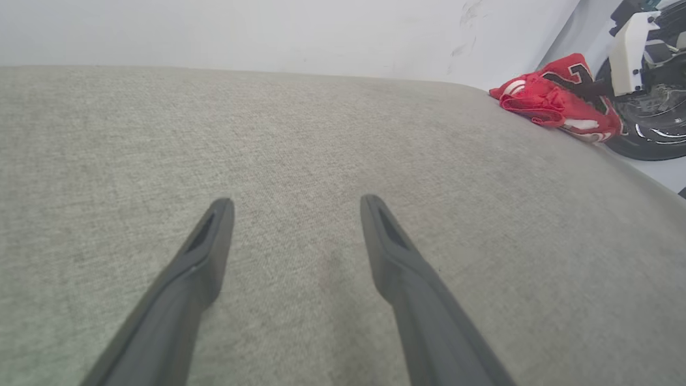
depth at pixel <87, 168>: 13.0 cm
depth at the white wall at <222, 10>: 40.9 cm
measured depth of pixel <487, 184>: 23.4 cm
pixel <295, 358> camera distance: 10.1 cm
the garment at <549, 99> depth from viewpoint: 45.3 cm
nearest to cam (pixel <555, 82>|pixel <347, 84>): pixel <347, 84>
